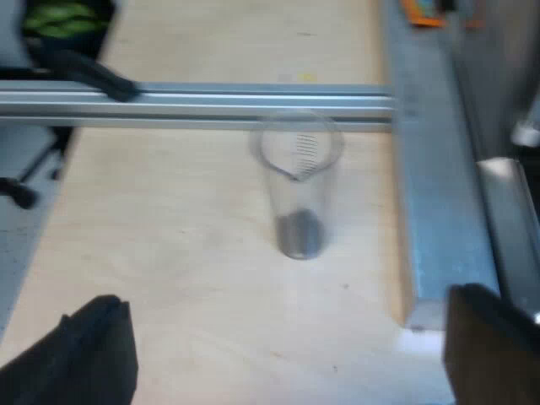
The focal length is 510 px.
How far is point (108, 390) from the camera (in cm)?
10.2
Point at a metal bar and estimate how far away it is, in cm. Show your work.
Location: (40, 103)
Edge pixels: (196, 83), (196, 127)
Apparent size = 127 - 83 = 44 px
True size ≈ 3.8 cm
Depth = focal length · true size / apparent size = 510 · 3.8 / 44 = 44.0 cm
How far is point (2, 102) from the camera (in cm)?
45.5
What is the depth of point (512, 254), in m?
0.328
